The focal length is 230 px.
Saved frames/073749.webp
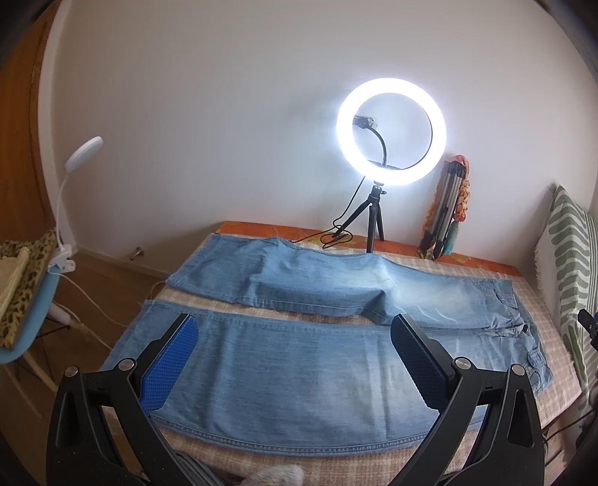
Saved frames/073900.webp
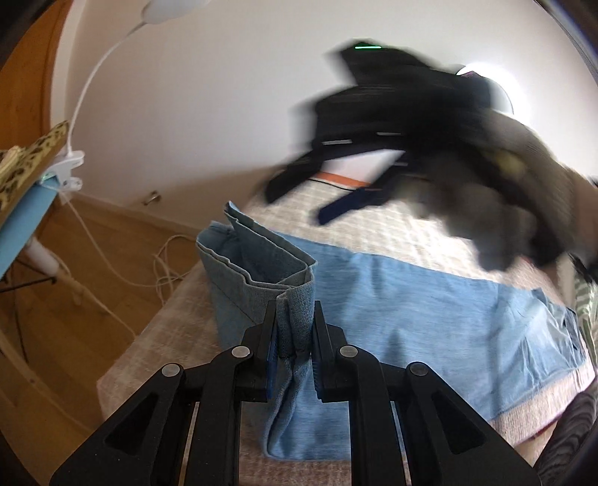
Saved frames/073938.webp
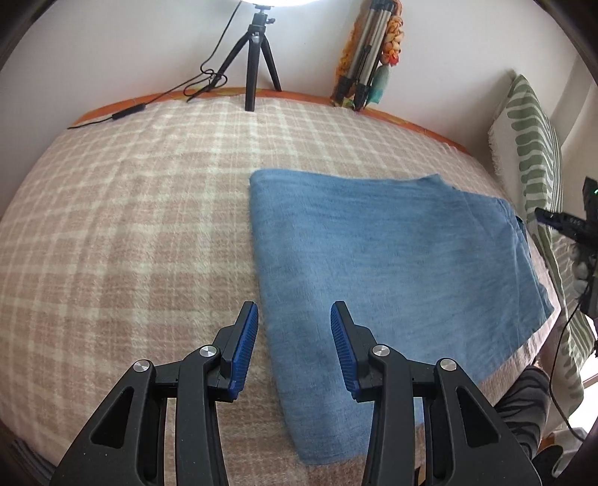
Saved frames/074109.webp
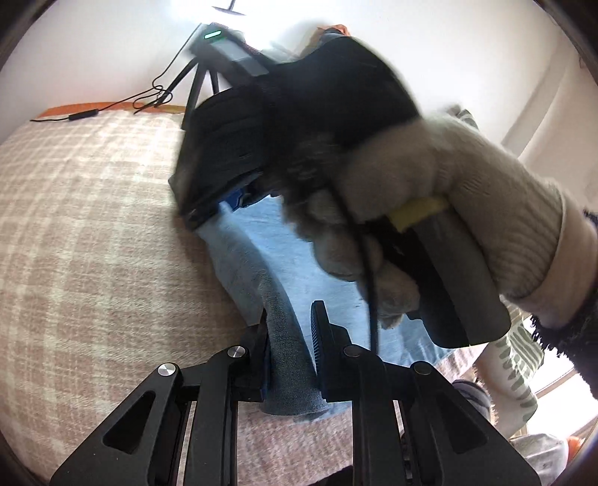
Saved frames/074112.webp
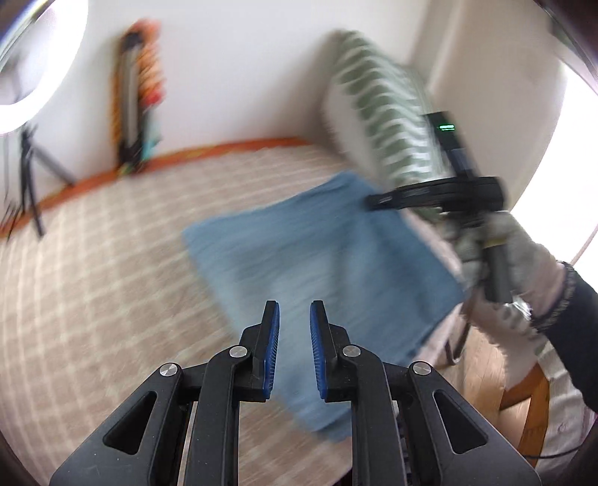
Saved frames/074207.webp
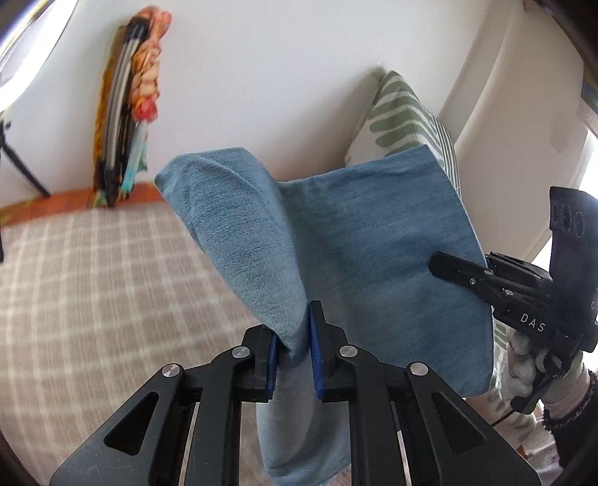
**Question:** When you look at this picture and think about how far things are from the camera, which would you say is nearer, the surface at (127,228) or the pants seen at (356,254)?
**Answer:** the pants seen at (356,254)

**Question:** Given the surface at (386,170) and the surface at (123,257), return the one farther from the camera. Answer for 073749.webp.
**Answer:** the surface at (123,257)

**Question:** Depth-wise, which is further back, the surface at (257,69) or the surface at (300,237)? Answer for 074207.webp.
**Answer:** the surface at (257,69)

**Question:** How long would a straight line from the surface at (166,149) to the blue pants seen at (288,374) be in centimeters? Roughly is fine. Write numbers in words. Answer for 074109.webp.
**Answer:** thirty-four centimetres

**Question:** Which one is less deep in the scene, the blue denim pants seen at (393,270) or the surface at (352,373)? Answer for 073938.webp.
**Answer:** the surface at (352,373)

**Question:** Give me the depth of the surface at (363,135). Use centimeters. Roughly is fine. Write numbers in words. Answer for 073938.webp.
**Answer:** thirty-seven centimetres

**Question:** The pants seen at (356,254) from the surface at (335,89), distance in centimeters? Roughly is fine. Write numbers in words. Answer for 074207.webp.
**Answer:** forty-eight centimetres

